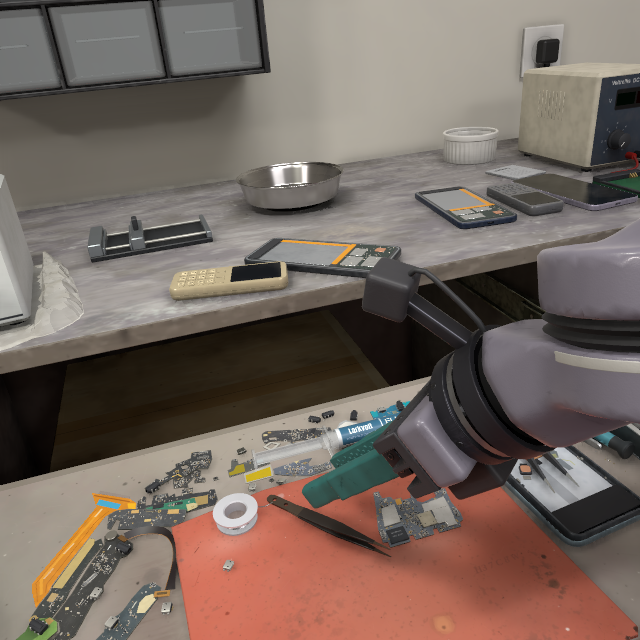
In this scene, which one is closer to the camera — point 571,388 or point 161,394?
point 571,388

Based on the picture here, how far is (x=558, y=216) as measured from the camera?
66.2cm

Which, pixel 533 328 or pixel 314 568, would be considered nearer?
pixel 533 328

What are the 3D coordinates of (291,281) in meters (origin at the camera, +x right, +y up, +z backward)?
(-0.028, 0.038, -0.551)

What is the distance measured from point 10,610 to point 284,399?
45.6 centimetres

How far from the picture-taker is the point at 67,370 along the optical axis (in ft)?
3.07

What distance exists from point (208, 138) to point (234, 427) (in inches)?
21.90

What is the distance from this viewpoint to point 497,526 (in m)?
0.43

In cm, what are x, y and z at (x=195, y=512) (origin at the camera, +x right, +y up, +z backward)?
(-10.3, -15.9, -46.7)

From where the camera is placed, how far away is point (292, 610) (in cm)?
37.8

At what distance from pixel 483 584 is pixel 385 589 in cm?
6.7

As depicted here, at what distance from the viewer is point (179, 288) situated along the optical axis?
0.52 metres

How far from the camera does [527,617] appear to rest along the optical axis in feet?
1.18

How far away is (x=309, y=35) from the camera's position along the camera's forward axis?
35.96 inches

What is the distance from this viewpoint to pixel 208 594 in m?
0.39

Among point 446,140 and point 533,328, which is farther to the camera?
point 446,140

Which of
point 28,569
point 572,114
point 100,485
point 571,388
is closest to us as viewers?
point 571,388

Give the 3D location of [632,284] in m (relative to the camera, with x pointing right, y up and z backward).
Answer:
(0.110, 0.013, -0.199)

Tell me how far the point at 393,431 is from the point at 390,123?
2.728ft

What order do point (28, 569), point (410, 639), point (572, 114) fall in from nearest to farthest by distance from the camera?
point (410, 639) → point (28, 569) → point (572, 114)

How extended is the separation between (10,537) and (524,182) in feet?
2.37

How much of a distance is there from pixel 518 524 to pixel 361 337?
2.477 feet

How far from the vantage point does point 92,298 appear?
1.810ft
